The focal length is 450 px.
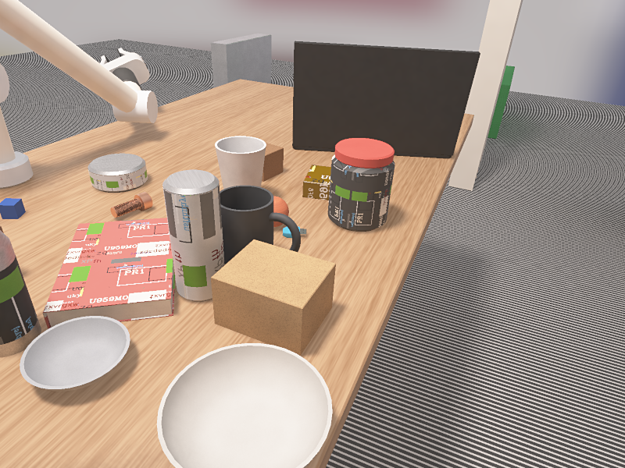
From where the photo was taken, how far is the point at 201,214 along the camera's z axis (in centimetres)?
42.5

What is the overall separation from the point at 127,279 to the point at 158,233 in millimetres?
95

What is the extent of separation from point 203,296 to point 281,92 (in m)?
0.940

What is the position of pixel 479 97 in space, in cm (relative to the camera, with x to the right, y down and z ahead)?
(76.6, -62.6, 205.2)

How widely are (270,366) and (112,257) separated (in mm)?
242

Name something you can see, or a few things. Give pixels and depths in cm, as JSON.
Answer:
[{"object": "jar", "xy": [361, 184], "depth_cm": 58.2}, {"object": "bowl", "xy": [245, 410], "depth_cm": 36.2}, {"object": "bolt", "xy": [133, 205], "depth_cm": 62.7}, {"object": "can", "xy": [194, 231], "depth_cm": 43.2}]

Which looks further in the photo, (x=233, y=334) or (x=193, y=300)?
(x=193, y=300)

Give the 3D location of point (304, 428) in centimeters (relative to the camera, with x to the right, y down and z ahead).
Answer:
(-0.6, 15.0, 34.4)

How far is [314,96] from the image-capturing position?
2.688ft

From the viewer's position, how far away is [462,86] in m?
0.796

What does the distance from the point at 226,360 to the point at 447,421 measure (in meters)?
0.893

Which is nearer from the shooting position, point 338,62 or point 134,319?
point 134,319

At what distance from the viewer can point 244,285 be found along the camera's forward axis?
41.3 cm

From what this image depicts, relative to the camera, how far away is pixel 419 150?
0.879m

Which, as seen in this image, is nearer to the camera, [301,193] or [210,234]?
[210,234]

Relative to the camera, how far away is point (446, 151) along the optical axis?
877 mm

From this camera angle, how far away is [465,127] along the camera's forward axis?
1076 millimetres

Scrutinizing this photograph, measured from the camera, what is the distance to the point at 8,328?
1.288 ft
